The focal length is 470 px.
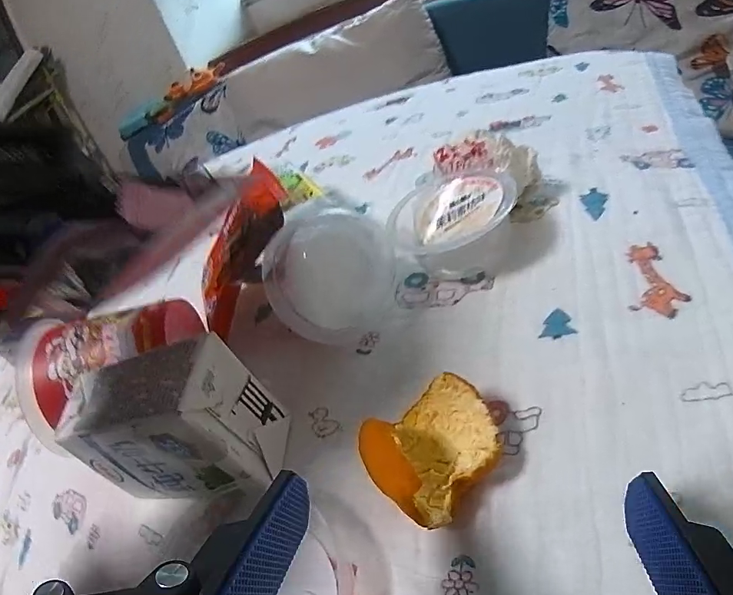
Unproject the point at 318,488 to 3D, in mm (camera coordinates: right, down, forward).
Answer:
(-22, 78, 186)

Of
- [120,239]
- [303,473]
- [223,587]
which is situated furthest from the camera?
[303,473]

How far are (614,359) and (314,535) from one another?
14.0cm

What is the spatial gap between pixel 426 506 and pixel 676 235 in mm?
182

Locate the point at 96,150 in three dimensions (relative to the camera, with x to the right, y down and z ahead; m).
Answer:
(-1.253, -0.684, 1.830)

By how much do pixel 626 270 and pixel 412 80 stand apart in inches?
41.48

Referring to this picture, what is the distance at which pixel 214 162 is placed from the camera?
688 mm

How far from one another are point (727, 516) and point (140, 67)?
79.15 inches

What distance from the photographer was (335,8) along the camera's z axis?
57.04 inches

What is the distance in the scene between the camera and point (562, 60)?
1.550ft

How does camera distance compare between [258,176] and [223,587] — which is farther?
[258,176]

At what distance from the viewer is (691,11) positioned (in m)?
0.761

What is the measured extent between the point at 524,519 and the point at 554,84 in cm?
42.2

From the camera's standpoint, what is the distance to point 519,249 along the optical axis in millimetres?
243

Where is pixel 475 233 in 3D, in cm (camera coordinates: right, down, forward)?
(5.0, -3.0, 21.5)

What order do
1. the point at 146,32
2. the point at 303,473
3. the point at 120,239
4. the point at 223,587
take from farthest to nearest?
the point at 146,32 > the point at 303,473 > the point at 120,239 > the point at 223,587

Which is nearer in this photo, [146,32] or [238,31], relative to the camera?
[146,32]

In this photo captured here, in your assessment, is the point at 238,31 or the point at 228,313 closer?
the point at 228,313

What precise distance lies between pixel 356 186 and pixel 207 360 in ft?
0.808

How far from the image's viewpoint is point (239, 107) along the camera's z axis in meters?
1.284

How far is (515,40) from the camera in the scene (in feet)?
3.458

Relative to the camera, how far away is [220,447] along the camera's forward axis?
172 millimetres

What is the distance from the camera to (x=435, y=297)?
0.796 ft
